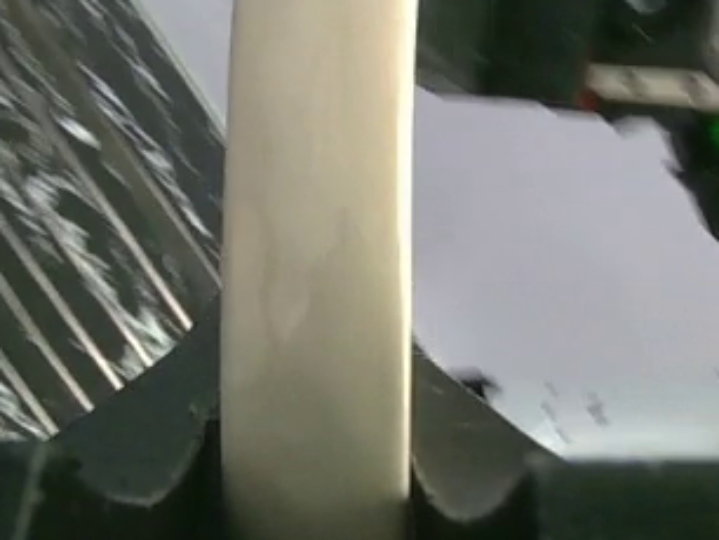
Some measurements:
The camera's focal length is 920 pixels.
lens-to-spot at pixel (x=247, y=120) distance	2.9 in
depth to the spot at pixel (x=283, y=461)	2.9 in
estimated 3D distance, the spot at pixel (x=283, y=461) to the spot at pixel (x=654, y=210)	32.3 in
camera-nearest of the spot at pixel (x=184, y=81) and the spot at pixel (x=292, y=76)	The spot at pixel (x=292, y=76)
camera depth of the spot at pixel (x=687, y=372)	35.3 in
